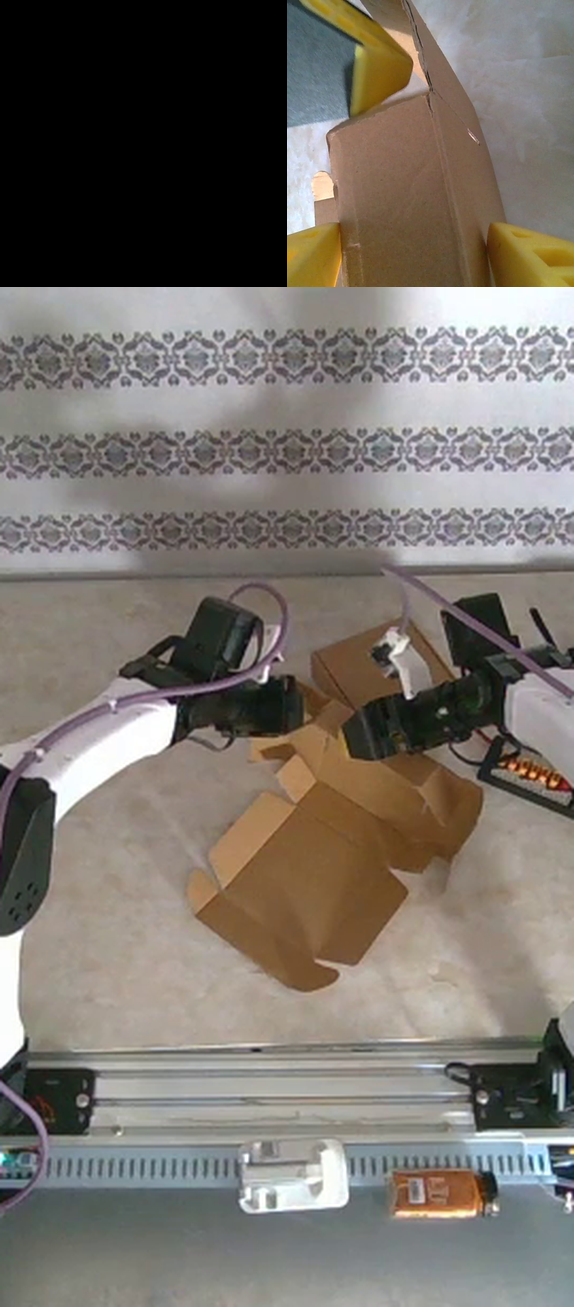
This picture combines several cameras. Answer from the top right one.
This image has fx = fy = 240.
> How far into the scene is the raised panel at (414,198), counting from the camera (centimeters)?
I'd estimate 8 cm.
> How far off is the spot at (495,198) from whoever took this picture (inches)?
Roughly 7 in from the viewpoint.
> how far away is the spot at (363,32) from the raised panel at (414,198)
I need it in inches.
Around 3 in.
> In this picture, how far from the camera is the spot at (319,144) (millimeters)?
It's about 350 mm away.
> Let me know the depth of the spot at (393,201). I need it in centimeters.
8 cm, roughly.
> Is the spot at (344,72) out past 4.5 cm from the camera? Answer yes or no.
Yes
